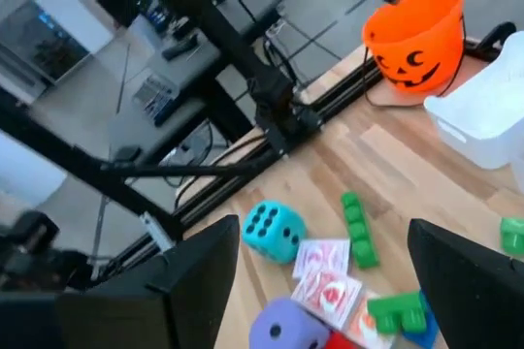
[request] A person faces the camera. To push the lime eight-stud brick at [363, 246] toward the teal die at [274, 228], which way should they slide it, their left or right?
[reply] Right.
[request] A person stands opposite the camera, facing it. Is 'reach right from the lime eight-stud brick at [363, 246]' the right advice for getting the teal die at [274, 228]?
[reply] Yes.
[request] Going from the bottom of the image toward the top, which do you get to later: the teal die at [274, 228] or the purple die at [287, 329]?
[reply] The teal die.
